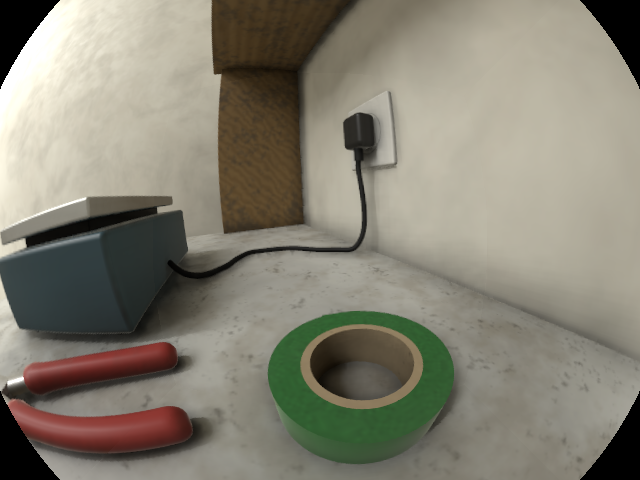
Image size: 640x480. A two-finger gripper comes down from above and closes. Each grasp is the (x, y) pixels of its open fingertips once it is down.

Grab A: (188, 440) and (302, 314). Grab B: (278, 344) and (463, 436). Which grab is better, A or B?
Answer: B

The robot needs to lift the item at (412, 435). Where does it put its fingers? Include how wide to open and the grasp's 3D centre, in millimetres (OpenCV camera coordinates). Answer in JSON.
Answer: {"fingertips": [[254, 368], [467, 379]], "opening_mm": 85, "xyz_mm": [15, 53, 65]}

